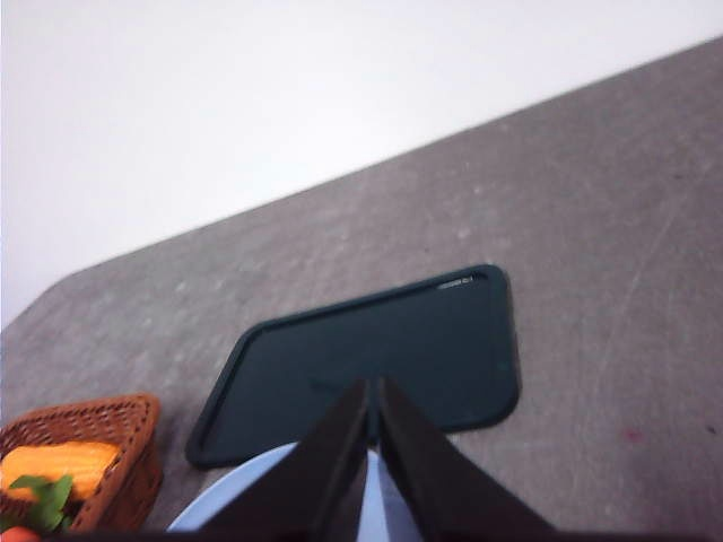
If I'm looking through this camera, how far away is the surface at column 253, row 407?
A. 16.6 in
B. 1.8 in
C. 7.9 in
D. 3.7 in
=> A
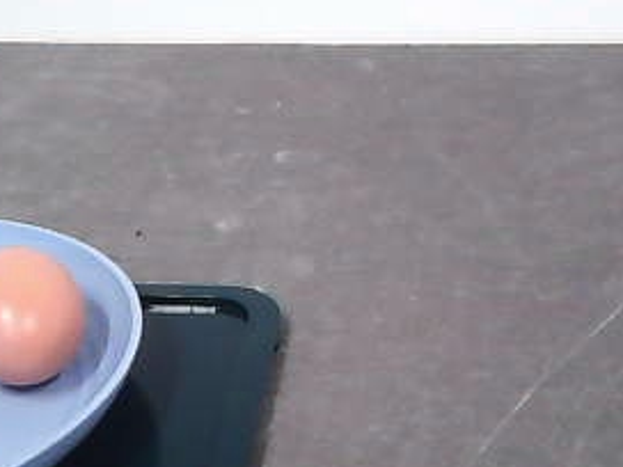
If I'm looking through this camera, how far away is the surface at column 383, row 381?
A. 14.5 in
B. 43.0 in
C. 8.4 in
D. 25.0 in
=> A
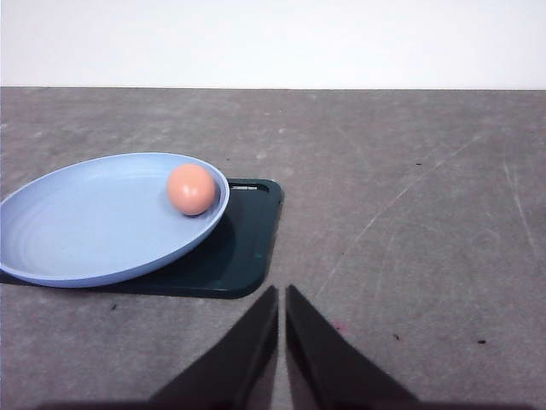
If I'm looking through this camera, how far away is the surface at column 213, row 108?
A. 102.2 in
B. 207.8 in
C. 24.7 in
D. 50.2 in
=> C
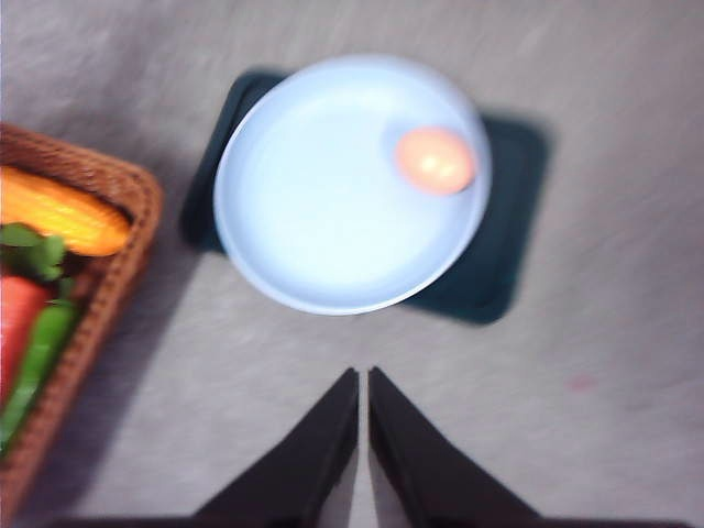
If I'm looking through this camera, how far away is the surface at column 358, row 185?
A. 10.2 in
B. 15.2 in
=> B
